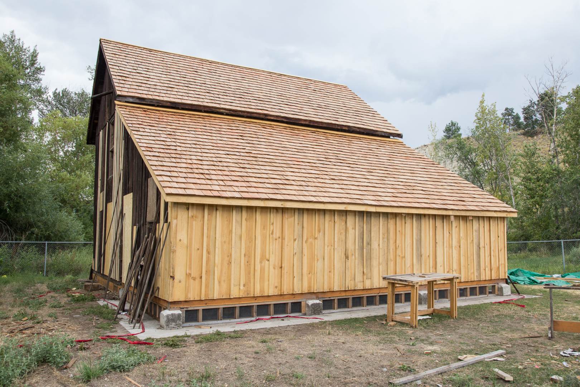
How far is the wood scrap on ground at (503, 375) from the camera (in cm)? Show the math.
Edge pixels: (492, 369), (513, 380)
Actual size ≈ 28.0 cm
Apparent size = sqrt((513 - 492)^2 + (380 - 369)^2) = 24 px
Focal length ≈ 440 px
Distance = focal length * actual size / apparent size = 440 * 28.0 / 24 = 513.3 cm
